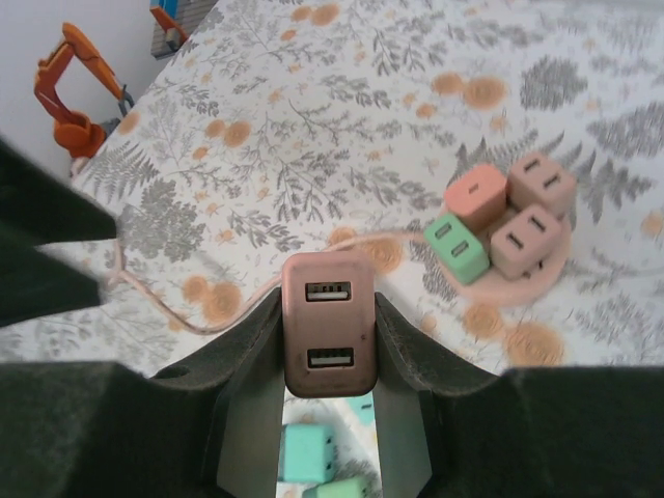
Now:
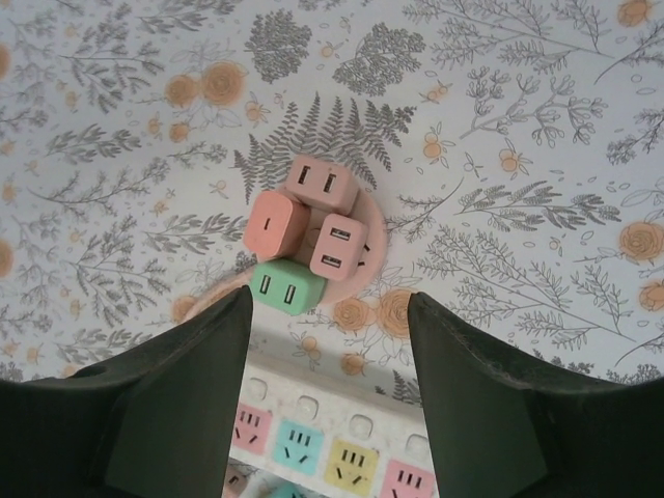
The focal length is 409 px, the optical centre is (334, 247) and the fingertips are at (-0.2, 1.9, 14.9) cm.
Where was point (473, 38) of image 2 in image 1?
out of view
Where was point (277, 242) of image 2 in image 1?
[473, 207]
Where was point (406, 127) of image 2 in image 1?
[635, 195]
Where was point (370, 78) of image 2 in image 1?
[623, 142]
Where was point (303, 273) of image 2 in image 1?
[479, 242]
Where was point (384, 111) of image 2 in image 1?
[620, 173]
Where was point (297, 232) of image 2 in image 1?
[489, 215]
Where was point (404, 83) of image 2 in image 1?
[655, 160]
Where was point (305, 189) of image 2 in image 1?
[525, 176]
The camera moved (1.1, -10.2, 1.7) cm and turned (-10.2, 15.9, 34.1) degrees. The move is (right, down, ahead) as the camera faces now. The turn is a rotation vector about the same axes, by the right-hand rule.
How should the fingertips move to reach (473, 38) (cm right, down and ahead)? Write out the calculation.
Match in image 1: out of view, so can't triangulate
Depth ≈ 31.4 cm
Right of the camera ≈ 10.8 cm
Down from the camera ≈ -16.2 cm
From the fingertips = (right, down, depth) − fingertips = (10.8, -16.2, 31.4) − (-0.2, 1.9, 14.9) = (11.0, -18.1, 16.5) cm
Between the fingers? no
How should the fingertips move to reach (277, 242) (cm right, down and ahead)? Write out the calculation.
Match in image 1: (473, 207)
Lens distortion: small
Without the rotation = (473, 207) rotated by (10.2, -15.9, -34.1) degrees = (297, 99)
Shift in y = 99 − 242 = -143 px
Pixels from centre = 99 − 247 = -148 px
Depth = (focal length × move down − pixels from centre × move ahead) ÷ shift = (409 × (-10.2) − (-148) × 1.7) ÷ (-143) = (-4171.8 − (-251.6)) ÷ (-143) = -3920.2 ÷ (-143) = 27.4 cm
Right of the camera = (x − centre x) × depth ÷ focal length = (277 − 334) × 27.4 ÷ 409 = -3.8 cm
Down from the camera = (y − centre y) × depth ÷ focal length = (242 − 247) × 27.4 ÷ 409 = -0.3 cm
From the fingertips = (right, down, depth) − fingertips = (-3.8, -0.3, 27.4) − (-0.2, 1.9, 14.9) = (-3.6, -2.2, 12.5) cm
Between the fingers? no
